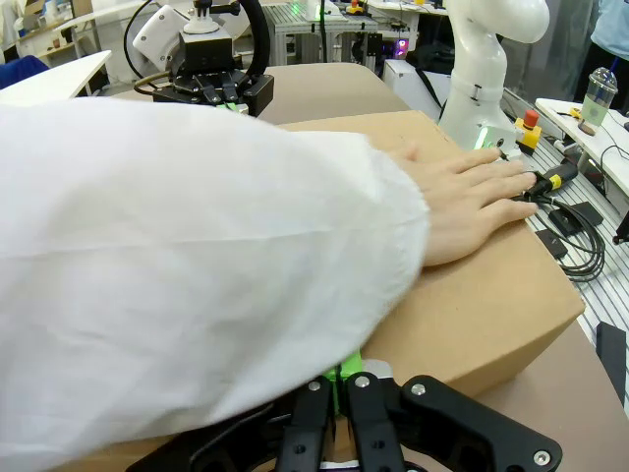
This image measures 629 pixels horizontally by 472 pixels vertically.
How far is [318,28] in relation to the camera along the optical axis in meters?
1.758

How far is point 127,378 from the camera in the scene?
0.070 m

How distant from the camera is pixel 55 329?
6.4 cm

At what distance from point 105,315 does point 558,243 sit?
2.232 ft

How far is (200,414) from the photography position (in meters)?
0.081

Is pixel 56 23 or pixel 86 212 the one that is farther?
pixel 56 23

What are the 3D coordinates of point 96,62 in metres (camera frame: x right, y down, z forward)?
(-0.709, -0.582, 0.915)

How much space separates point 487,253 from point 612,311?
47.9 centimetres

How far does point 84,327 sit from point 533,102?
12.839 feet

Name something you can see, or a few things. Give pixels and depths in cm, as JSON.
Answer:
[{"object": "brown cardboard carton", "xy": [492, 306], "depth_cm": 18.9}, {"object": "white coat sleeve", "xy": [188, 266], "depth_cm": 8.2}]

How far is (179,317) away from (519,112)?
11.172ft

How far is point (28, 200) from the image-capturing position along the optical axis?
0.065 m

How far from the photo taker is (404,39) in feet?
6.976

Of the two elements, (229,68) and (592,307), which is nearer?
(229,68)

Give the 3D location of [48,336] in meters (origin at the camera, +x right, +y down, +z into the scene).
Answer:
(-0.060, 0.022, 0.063)

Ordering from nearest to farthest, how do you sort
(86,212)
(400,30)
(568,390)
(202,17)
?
(86,212) < (568,390) < (202,17) < (400,30)

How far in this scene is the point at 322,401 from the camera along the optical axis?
0.094 m

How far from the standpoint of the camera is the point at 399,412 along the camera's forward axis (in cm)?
9.2
